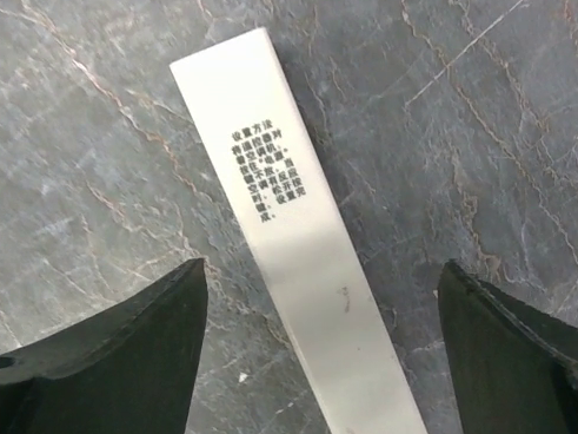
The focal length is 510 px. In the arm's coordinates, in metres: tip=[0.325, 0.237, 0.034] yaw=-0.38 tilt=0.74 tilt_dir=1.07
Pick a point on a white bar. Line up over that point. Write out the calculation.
White bar: pixel (232, 79)
Where the gripper would land: (322, 265)
Gap right in the picture ~ -0.025 m
Gap up in the picture ~ 0.054 m
Picture right, in the arm's axes = (cos(yaw), sin(yaw)) = (cos(-0.38), sin(-0.38)) = (0.929, -0.371)
Picture up, in the arm's axes = (-sin(yaw), cos(yaw)) = (0.371, 0.929)
Move = gap right * picture right + gap up * picture up = -0.025 * (0.929, -0.371) + 0.054 * (0.371, 0.929) = (-0.003, 0.059) m
New position = tip + move = (0.325, 0.237) + (-0.003, 0.059) = (0.322, 0.296) m
Distance to move = sqrt((-0.003)**2 + 0.059**2) = 0.059 m
Lined up before moving (within 0.02 m)? 0.059 >= 0.02, so no
